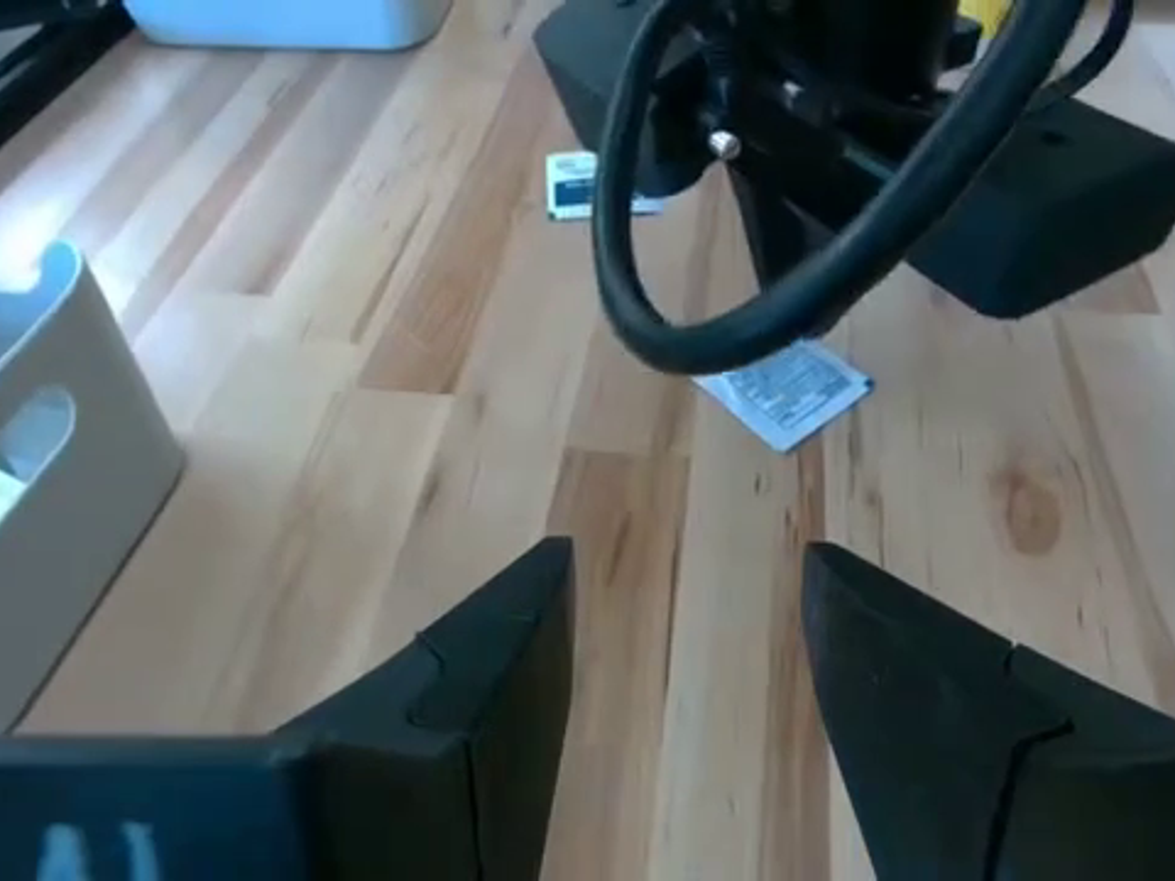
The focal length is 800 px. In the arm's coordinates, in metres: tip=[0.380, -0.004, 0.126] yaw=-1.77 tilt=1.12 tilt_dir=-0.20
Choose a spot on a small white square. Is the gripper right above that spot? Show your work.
Small white square: pixel (787, 390)
Where the gripper would land: (674, 858)
Gap right in the picture ≈ 0.046 m
Gap up in the picture ≈ 0.153 m
Picture right, in the arm's axes = (cos(yaw), sin(yaw)) = (cos(-1.77), sin(-1.77)) = (-0.198, -0.980)
Picture up, in the arm's axes = (-sin(yaw), cos(yaw)) = (0.980, -0.198)
Move = gap right × picture right + gap up × picture up = 0.046 × (-0.198, -0.980) + 0.153 × (0.980, -0.198) = (0.141, -0.075) m
Target = tip + move = (0.380, -0.004) + (0.141, -0.075) = (0.521, -0.079) m
Distance to move = √(0.141² + (-0.075)²) = 0.160 m
Lined up (within 0.02 m)? 0.160 ≥ 0.02, so no
